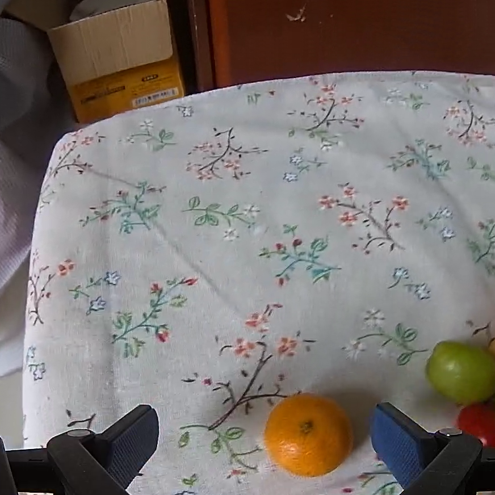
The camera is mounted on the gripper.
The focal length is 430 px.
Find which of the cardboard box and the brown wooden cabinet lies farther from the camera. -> cardboard box
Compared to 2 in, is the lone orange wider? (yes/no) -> No.
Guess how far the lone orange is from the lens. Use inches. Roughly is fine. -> 6
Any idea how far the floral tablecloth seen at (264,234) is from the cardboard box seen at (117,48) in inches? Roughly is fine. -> 11
